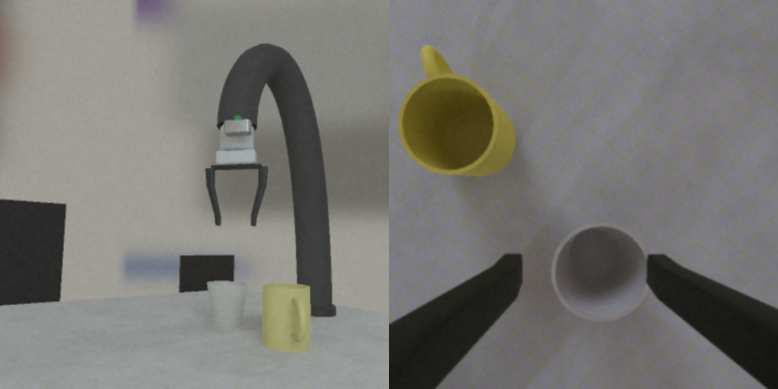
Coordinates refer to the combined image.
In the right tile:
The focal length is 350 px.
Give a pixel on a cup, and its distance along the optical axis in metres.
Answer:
(600, 271), 0.341 metres

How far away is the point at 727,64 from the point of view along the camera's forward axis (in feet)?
1.129

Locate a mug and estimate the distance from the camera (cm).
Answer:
[454,123], 32.8 cm

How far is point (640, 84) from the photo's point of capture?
34.0cm

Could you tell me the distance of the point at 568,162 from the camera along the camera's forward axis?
34.0 centimetres

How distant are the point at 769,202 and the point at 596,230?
0.171 meters

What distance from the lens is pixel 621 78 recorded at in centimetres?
33.9

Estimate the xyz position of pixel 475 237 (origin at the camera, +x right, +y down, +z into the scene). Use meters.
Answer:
(-0.107, 0.042, 0.337)

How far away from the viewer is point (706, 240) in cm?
34.9

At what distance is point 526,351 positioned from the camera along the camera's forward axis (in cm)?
34.4

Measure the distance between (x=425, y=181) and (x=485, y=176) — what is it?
5.9cm

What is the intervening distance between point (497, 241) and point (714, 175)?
0.724ft

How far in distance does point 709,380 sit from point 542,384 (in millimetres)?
168

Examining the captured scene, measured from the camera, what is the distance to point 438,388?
34.1 centimetres

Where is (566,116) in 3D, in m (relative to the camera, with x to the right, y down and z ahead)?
(-0.017, -0.075, 0.338)

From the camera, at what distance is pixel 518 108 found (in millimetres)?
335
